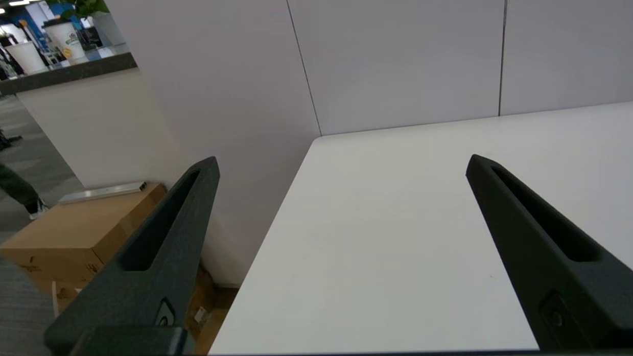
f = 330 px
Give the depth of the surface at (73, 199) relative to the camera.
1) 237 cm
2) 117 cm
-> 2)
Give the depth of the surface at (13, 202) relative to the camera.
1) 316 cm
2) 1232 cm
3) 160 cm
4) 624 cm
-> 1)
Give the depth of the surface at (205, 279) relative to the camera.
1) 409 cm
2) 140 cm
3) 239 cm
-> 2)
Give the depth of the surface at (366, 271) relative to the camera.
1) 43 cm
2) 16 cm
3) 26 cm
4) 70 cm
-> 1)
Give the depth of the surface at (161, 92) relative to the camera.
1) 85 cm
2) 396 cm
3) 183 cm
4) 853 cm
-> 1)
